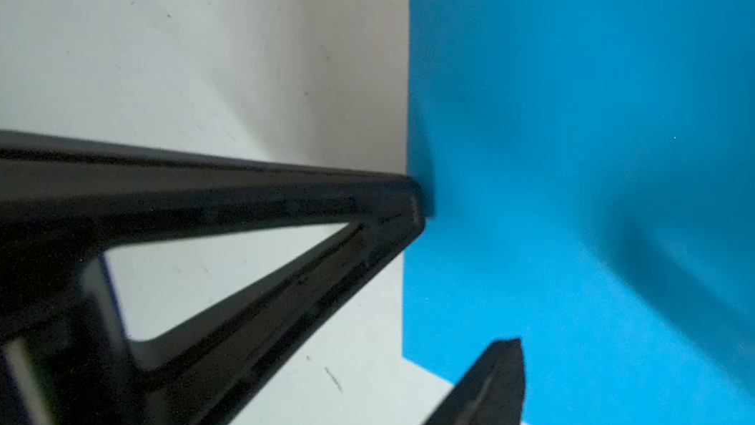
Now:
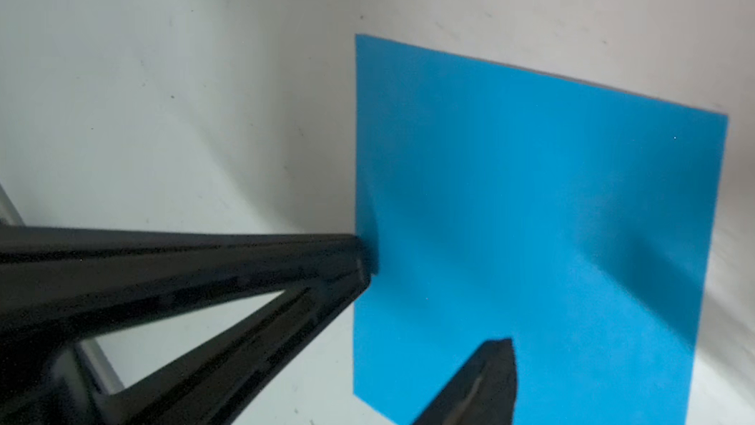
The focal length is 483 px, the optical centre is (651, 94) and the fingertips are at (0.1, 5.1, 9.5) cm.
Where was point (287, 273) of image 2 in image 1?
[340, 204]
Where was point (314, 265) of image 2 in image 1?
[367, 200]
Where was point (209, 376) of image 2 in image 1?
[250, 320]
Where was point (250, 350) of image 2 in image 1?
[297, 292]
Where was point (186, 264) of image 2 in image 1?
[232, 179]
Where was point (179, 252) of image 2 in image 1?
[221, 170]
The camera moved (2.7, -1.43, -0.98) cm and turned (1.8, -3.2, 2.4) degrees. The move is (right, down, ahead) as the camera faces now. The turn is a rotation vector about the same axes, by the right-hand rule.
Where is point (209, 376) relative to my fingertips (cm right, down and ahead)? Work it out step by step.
Match in image 1: (250, 320)
Lens distortion: small
With the camera's turn undone = (250, 320) rotated by (-1.8, 3.2, -2.4) degrees = (298, 344)
Parallax in x = 298 - 209 = 89 px
Pixels from centre = 298 - 651 = -353 px
Depth = (focal length · move right - pixels from centre · move ahead) / parallax = (483 · 2.7 - (-353) · (-0.98)) / 89 = (1304.1 - 345.94) / 89 = 958.16 / 89 = 10.8 cm
Right of the camera ≈ -10.0 cm
Down from the camera ≈ 6.0 cm
From the fingertips = (right, down, depth) - fingertips = (-10.0, 6.0, 10.8) - (0.1, 5.1, 9.5) = (-10.1, 0.9, 1.3) cm
Between the fingers? no
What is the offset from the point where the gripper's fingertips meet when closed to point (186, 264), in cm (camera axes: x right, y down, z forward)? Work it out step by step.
Match in image 1: (232, 179)
Lens distortion: small
With the camera's turn undone = (232, 179) rotated by (-1.8, 3.2, -2.4) degrees = (279, 207)
Parallax in x = 279 - 186 = 93 px
Pixels from centre = 279 - 651 = -372 px
Depth = (focal length · move right - pixels from centre · move ahead) / parallax = (483 · 2.7 - (-372) · (-0.98)) / 93 = (1304.1 - 364.56) / 93 = 939.54 / 93 = 10.1 cm
Right of the camera ≈ -9.8 cm
Down from the camera ≈ 3.3 cm
From the fingertips = (right, down, depth) - fingertips = (-9.8, 3.3, 10.1) - (0.1, 5.1, 9.5) = (-9.9, -1.8, 0.6) cm
Between the fingers? no
